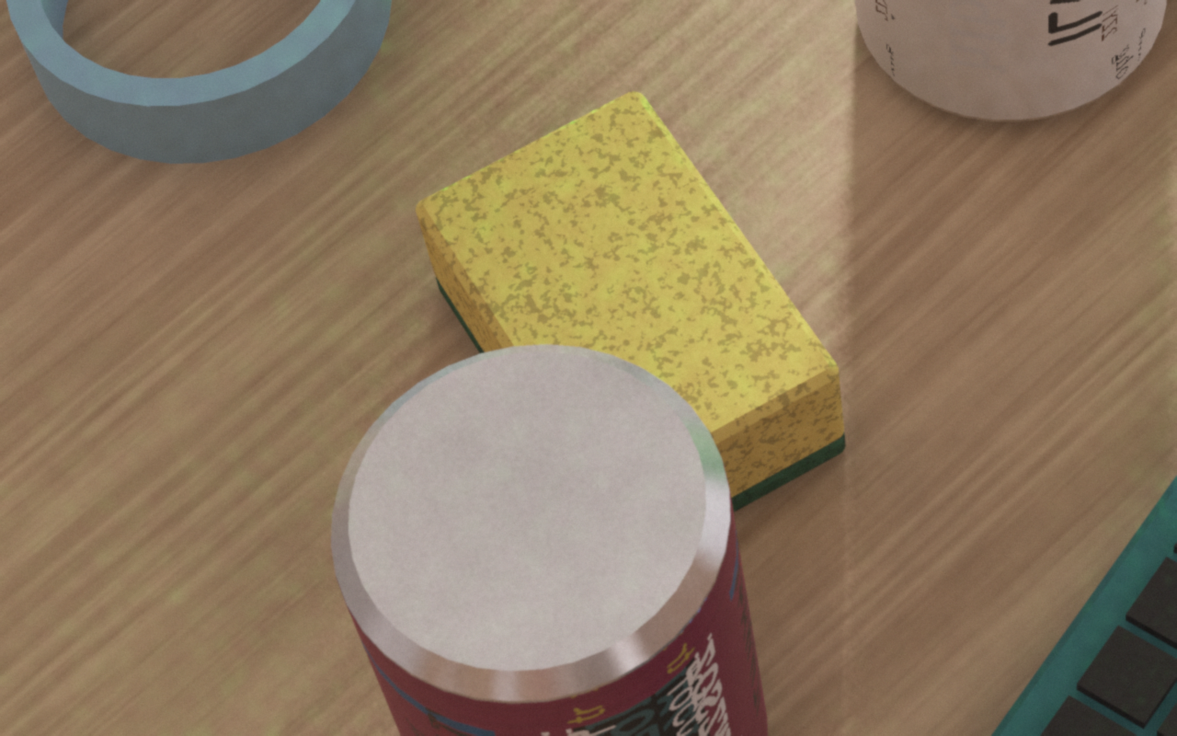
What's the camera's distance to the can at <547, 555> (centimeters)? Roughly is fine. Leave out the unit.

55

closer to camera: the spot at <605, 523> or the sponge at <639, 285>?

spot at <605, 523>

Compute the depth of the spot at <348, 29> in camera coordinates. Answer in centimeters. Roughly is fine. Leave out the unit.

74

camera to the spot at <765, 583> distance pls
Answer in centimeters. Roughly is fine. Leave out the unit.

67

distance camera the spot at <290, 140>
Answer in centimeters. Roughly is fine. Leave out the unit.

75

what is distance of the spot at <323, 491> to the camera
Answer in centimeters. Roughly is fine. Leave out the unit.

69

what depth is the spot at <706, 360> at
Answer in centimeters. Roughly is fine. Leave out the unit.

66

Give me the range from the camera to the spot at <178, 453>. Answer in centimeters. Roughly is fine. Leave out the unit.

70

